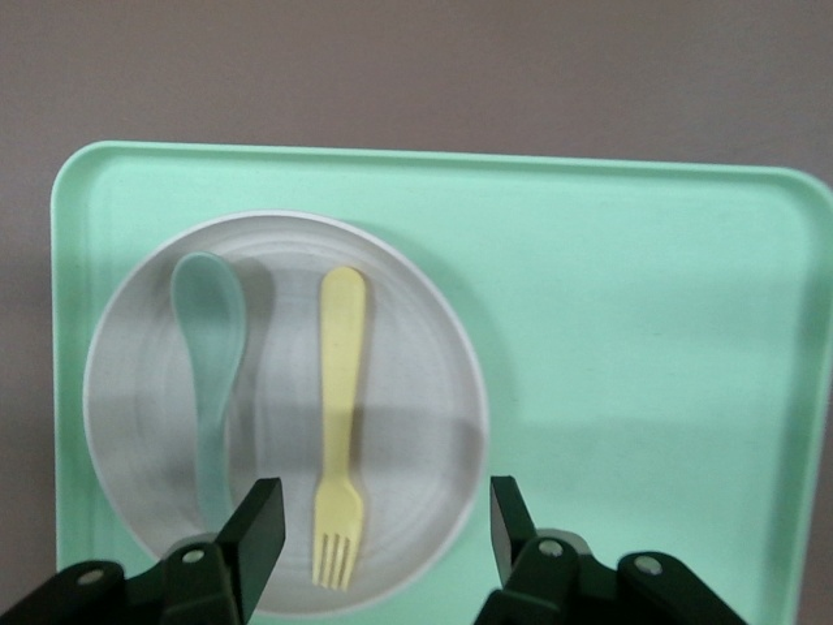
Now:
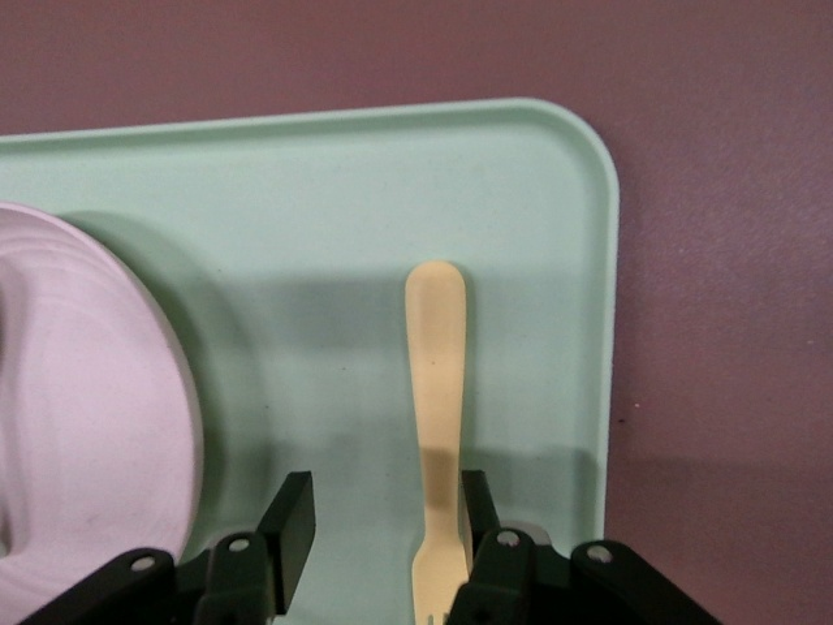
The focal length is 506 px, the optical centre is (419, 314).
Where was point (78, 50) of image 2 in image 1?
[346, 74]
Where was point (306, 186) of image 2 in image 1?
[571, 217]
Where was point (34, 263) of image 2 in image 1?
[287, 264]
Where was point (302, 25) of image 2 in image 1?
[575, 81]
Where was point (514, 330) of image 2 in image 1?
[740, 343]
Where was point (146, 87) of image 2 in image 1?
[415, 115]
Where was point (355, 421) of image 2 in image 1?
[597, 412]
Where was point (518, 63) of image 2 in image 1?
[760, 135]
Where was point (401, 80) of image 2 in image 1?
[661, 137]
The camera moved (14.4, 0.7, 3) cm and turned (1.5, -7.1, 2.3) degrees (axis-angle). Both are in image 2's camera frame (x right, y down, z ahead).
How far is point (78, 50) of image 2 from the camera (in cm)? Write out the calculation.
In image 1: (346, 74)
Lens distortion: small
Corrected for the turn = (346, 74) rotated by (-1.5, 7.1, -2.3) degrees = (401, 94)
Parallax in x = 401 − 78 = 323 px
Pixels from centre = 401 − 419 = -18 px
Depth = (focal length × move right − pixels from centre × move ahead) / parallax = (506 × 14.4 − (-18) × 3) / 323 = (7286.4 − (-54)) / 323 = 7340.4 / 323 = 22.7 cm
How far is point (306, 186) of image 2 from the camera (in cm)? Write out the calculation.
In image 1: (571, 217)
Lens distortion: small
Corrected for the turn = (571, 217) rotated by (-1.5, 7.1, -2.3) degrees = (637, 219)
Parallax in x = 637 − 306 = 331 px
Pixels from centre = 637 − 419 = 218 px
Depth = (focal length × move right − pixels from centre × move ahead) / parallax = (506 × 14.4 − 218 × 3) / 331 = (7286.4 − 654) / 331 = 6632.4 / 331 = 20.0 cm
